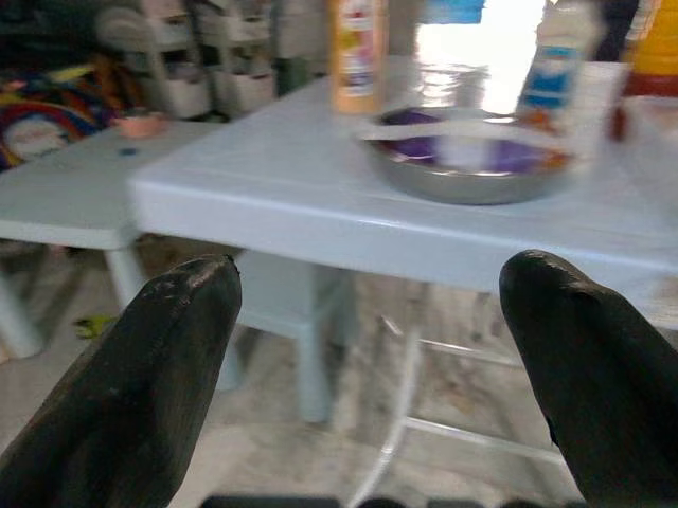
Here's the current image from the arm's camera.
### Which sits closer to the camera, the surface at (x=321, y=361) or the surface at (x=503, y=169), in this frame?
Closer: the surface at (x=503, y=169)

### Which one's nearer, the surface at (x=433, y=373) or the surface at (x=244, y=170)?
The surface at (x=244, y=170) is nearer the lens.

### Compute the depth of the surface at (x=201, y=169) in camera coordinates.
It's about 14 in away.

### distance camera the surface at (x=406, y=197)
Estimated at 12 in.

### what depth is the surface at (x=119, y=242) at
Its depth is about 33 in.

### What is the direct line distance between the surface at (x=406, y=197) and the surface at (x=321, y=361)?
Around 26 in, point to point.

